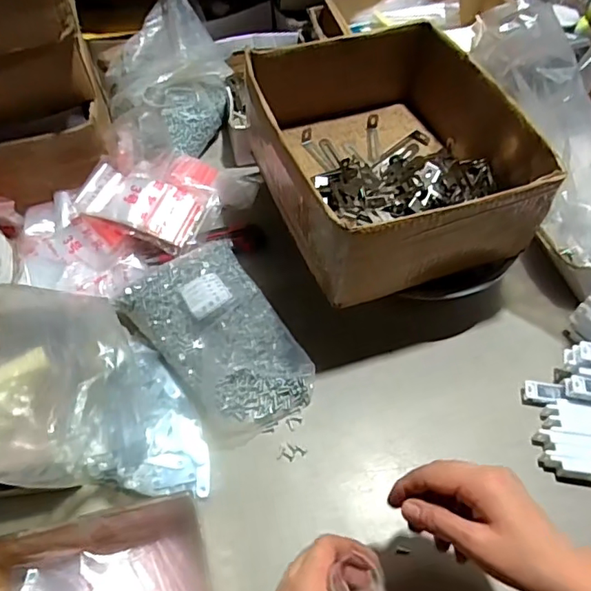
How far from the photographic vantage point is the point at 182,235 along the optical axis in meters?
0.68

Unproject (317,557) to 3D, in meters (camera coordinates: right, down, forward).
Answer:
(0.017, 0.199, 0.407)

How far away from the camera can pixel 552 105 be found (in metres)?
0.55

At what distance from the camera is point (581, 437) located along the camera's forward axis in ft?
1.77

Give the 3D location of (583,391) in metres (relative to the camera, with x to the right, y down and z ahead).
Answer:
(0.297, 0.099, 0.554)

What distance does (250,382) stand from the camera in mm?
586

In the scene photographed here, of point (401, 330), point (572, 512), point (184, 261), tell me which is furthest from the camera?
point (401, 330)

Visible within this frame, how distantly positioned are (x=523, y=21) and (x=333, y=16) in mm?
394

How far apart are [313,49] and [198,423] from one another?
447mm

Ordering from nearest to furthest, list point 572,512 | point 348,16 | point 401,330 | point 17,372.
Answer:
point 17,372 < point 572,512 < point 401,330 < point 348,16

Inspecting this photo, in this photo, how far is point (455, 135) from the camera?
0.68m

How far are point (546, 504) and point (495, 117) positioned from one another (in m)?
0.41

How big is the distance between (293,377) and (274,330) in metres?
0.06

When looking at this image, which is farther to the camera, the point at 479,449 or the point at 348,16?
the point at 348,16

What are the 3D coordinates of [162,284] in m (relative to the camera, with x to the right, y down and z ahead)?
(-0.147, -0.013, 0.593)

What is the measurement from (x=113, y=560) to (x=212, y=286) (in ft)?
0.88

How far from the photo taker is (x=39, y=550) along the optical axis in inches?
17.68

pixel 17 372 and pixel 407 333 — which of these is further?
pixel 407 333

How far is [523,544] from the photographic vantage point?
359 millimetres

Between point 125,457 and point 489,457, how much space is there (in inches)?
14.49

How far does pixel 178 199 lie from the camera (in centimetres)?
68.7

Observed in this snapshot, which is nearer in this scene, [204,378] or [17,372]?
[17,372]

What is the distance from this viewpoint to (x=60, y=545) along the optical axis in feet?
1.53
